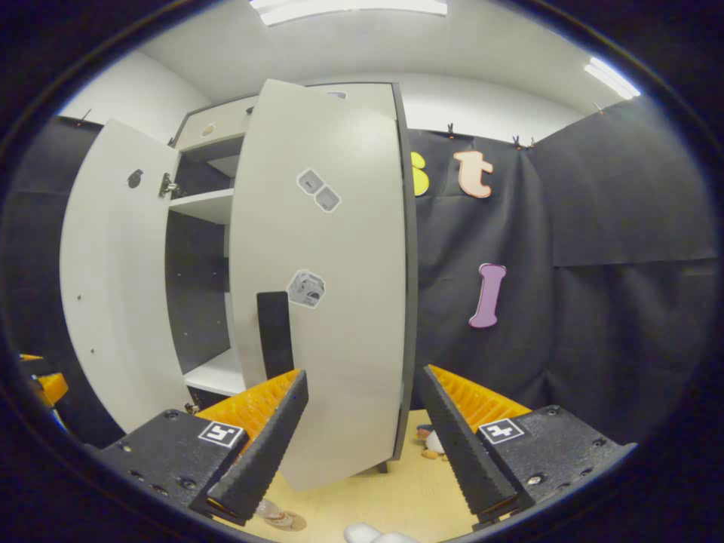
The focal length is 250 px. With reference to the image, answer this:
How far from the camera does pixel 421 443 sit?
611mm

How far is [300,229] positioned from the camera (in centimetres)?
32.4

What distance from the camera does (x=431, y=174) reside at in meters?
0.968

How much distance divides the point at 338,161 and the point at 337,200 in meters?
0.076

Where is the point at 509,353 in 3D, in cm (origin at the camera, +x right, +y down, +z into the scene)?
(68.9, 42.5, 90.4)

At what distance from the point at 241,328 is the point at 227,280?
0.442 metres

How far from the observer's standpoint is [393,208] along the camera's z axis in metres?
0.368

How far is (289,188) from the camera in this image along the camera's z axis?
0.315 metres

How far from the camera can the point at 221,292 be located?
2.083 feet

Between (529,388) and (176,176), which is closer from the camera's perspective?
(176,176)

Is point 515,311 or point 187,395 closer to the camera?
point 187,395

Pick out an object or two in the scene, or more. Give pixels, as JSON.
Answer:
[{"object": "dark bar handle", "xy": [275, 335]}, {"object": "round coaster", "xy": [286, 521]}]

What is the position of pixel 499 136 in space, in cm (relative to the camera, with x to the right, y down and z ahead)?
(75.2, -83.4, 94.5)

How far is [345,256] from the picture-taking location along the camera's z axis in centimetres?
34.8

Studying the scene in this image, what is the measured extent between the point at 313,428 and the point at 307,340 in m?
0.210

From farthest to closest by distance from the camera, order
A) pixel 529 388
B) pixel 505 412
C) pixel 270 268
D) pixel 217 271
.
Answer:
pixel 529 388 → pixel 217 271 → pixel 270 268 → pixel 505 412

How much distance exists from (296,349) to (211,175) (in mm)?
596

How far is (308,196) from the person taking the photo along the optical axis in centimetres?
32.6
